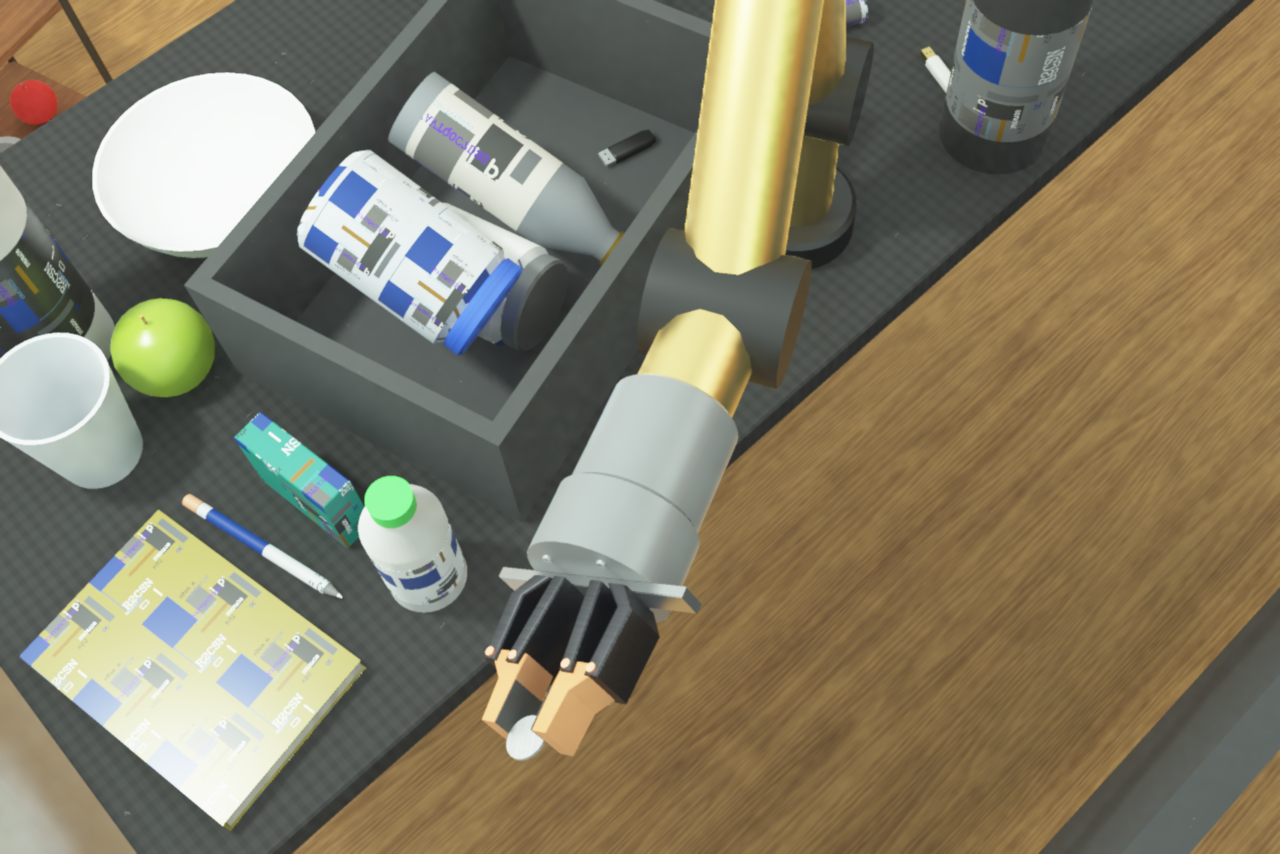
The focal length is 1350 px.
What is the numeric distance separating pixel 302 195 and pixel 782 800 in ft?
3.04

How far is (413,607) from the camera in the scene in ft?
3.07

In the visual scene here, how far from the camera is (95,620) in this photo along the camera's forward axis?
3.058 feet

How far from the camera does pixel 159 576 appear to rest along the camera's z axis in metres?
0.94

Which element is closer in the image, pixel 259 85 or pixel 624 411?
pixel 624 411

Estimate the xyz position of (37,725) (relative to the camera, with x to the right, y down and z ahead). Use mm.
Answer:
(-496, 246, 1115)

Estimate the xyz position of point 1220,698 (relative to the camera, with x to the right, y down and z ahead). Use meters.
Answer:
(0.372, 0.174, 0.868)

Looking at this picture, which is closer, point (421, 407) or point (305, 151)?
point (421, 407)

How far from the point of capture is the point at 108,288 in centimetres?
108.4

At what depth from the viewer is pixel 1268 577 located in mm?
1661

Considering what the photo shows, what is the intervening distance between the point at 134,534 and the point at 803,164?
1.809 ft

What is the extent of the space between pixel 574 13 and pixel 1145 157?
118.9 centimetres

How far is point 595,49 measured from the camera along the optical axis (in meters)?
1.10

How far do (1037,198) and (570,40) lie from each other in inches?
41.08

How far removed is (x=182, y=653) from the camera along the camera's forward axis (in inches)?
36.13

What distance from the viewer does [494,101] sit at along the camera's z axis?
1151 mm
